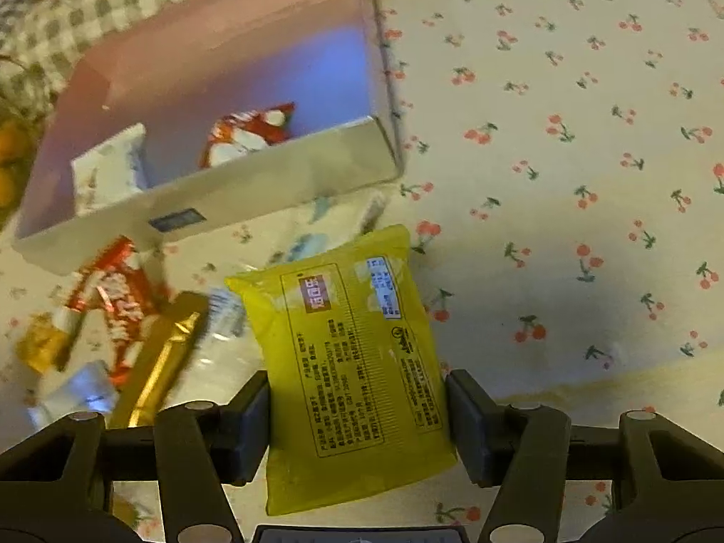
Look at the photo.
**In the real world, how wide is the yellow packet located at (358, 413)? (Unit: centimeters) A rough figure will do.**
4 cm

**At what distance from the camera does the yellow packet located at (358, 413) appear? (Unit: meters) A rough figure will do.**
0.12 m

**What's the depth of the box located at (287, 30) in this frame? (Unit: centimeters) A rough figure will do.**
37 cm

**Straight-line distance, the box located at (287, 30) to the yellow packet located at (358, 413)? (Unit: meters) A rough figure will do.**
0.33 m

